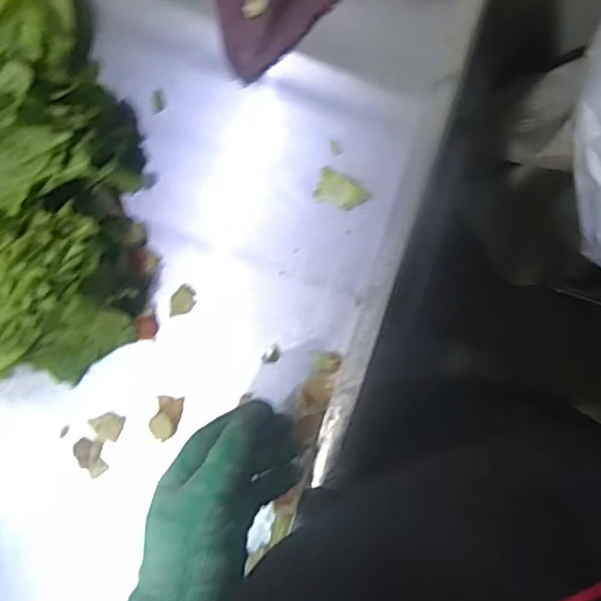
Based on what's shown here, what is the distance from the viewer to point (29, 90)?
0.43m

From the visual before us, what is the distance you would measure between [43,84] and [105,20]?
938 millimetres

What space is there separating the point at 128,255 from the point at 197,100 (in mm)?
1009

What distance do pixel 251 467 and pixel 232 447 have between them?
0.06 m

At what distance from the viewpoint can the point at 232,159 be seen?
57.42 inches

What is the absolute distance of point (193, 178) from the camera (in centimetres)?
143.5

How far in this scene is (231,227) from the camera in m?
1.48

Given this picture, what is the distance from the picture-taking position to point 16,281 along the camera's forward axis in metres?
0.46

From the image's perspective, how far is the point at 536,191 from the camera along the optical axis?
0.94 m

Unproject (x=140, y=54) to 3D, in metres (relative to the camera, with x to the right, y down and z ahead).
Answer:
(-0.338, -0.538, 1.300)

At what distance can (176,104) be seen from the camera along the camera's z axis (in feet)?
4.54

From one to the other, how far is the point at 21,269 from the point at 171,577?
237 mm

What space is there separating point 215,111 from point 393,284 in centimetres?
111.2

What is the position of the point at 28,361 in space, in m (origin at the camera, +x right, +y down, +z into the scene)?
(-0.204, 0.040, 0.518)

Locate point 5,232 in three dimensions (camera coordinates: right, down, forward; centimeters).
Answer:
(-20.8, -5.5, 47.1)

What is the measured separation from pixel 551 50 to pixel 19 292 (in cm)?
82.4

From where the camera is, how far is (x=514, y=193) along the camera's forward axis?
0.94 metres

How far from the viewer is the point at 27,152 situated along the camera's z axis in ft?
1.56
